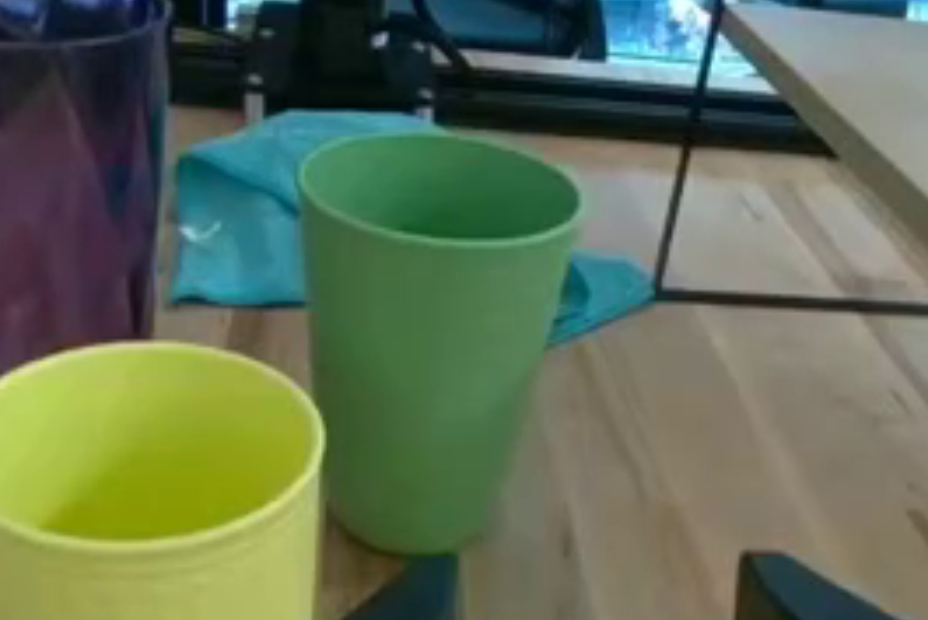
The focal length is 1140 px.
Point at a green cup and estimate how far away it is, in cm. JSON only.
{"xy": [428, 345], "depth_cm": 32.6}
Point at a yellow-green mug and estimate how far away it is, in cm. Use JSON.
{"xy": [131, 457], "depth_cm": 31.1}
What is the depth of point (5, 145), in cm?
31.1
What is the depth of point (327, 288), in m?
0.330
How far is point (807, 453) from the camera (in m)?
0.475
